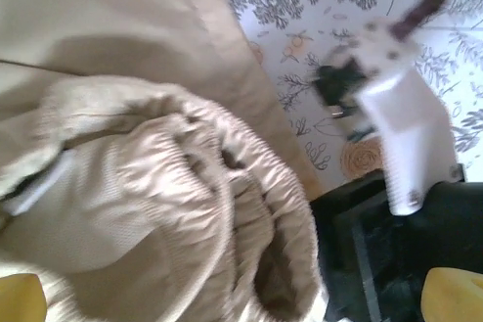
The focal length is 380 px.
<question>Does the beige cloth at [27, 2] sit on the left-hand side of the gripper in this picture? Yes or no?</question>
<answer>Yes.</answer>
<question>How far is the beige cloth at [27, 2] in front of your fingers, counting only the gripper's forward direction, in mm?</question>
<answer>166</answer>
